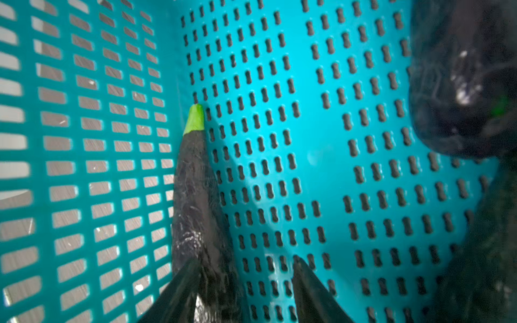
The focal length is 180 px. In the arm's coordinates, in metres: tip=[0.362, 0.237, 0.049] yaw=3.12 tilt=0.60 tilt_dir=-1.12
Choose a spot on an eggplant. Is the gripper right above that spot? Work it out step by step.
Eggplant: at (464, 32)
Spot straight below the gripper: (263, 244)
Offset right in the picture ≈ 0.083 m
Offset up in the picture ≈ 0.092 m
Picture right, in the arm's axes = (cos(yaw), sin(yaw)) = (cos(3.12), sin(3.12)) = (-1.000, 0.022)
Picture up, in the arm's axes = (-sin(yaw), cos(yaw)) = (-0.022, -1.000)
Move = offset right × picture right + offset up × picture up = 0.083 × (-1.000, 0.022) + 0.092 × (-0.022, -1.000) = (-0.085, -0.090) m
New position = tip + move = (0.362, 0.237) + (-0.085, -0.090) = (0.277, 0.147) m
Distance to move = √((-0.085)² + (-0.090)²) = 0.124 m
Lined up (within 0.02 m)? 0.124 ≥ 0.02, so no
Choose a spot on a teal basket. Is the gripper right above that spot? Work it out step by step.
Teal basket: at (336, 190)
Spot straight below the gripper: (263, 244)
Offset right in the picture ≈ 0.046 m
Offset up in the picture ≈ 0.036 m
Picture right, in the arm's axes = (cos(yaw), sin(yaw)) = (cos(3.12), sin(3.12)) = (-1.000, 0.022)
Picture up, in the arm's axes = (-sin(yaw), cos(yaw)) = (-0.022, -1.000)
Move = offset right × picture right + offset up × picture up = 0.046 × (-1.000, 0.022) + 0.036 × (-0.022, -1.000) = (-0.047, -0.035) m
New position = tip + move = (0.362, 0.237) + (-0.047, -0.035) = (0.315, 0.202) m
Distance to move = √((-0.047)² + (-0.035)²) = 0.059 m
Lined up (within 0.02 m)? 0.059 ≥ 0.02, so no
